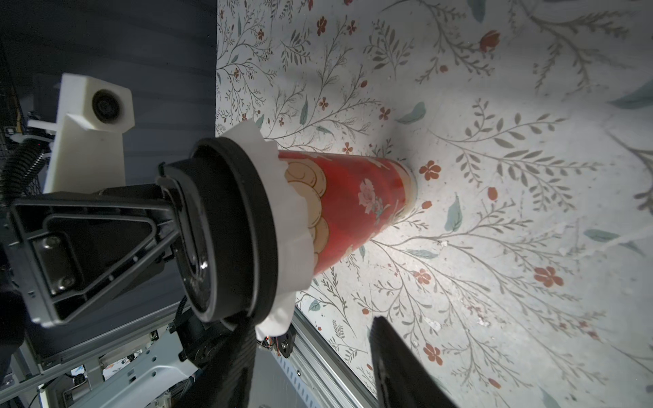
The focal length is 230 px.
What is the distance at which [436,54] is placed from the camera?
189mm

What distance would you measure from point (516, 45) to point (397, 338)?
7.67 inches

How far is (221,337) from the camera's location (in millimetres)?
375

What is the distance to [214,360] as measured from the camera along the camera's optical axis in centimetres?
7.3

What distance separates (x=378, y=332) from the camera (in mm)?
87

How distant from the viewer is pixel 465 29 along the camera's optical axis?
0.568 ft

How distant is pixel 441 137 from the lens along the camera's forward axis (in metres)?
0.195

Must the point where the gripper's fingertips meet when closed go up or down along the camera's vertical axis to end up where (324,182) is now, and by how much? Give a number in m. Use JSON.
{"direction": "up", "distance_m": 0.059}

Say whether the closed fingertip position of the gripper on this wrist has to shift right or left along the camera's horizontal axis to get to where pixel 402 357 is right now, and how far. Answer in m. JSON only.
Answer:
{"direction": "right", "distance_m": 0.026}

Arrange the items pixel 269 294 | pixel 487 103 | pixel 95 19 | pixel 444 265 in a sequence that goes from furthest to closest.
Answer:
1. pixel 95 19
2. pixel 444 265
3. pixel 487 103
4. pixel 269 294

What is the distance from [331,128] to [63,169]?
23.3 centimetres

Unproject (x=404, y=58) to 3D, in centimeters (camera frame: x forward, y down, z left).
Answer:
(20.7, -12.0, -8.0)

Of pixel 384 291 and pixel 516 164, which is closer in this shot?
pixel 516 164

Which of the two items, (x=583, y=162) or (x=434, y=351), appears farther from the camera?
(x=434, y=351)

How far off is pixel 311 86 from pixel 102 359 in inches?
31.86

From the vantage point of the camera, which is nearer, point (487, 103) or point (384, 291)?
point (487, 103)

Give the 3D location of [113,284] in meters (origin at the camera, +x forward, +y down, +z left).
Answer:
(0.124, 0.043, 0.110)

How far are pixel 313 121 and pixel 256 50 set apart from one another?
6.53 inches

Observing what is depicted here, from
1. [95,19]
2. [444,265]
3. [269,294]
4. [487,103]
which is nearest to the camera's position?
[269,294]

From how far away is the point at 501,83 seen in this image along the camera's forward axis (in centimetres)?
16.3

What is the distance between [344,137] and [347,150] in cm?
1.5

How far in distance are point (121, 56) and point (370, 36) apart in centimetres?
44.3

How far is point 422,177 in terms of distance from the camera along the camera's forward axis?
211mm

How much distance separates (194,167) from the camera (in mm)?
97

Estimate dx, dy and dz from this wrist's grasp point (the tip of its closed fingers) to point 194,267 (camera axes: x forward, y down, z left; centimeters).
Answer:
(1.5, -2.0, 6.0)

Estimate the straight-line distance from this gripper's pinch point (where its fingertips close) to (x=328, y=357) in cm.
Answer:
31.0

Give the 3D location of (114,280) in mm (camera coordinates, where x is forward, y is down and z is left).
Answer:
(125, 41, 111)
